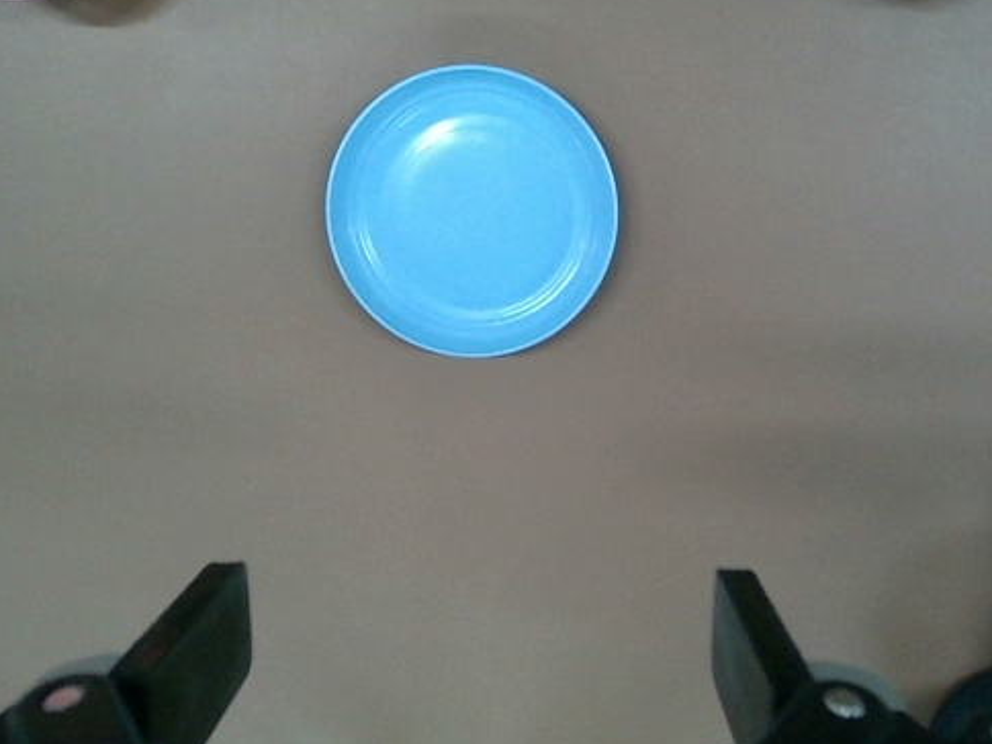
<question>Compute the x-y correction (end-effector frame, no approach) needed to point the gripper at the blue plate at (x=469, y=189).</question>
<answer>35 mm to the left / 91 mm up</answer>
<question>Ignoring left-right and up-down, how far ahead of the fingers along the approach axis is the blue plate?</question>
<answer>401 mm</answer>
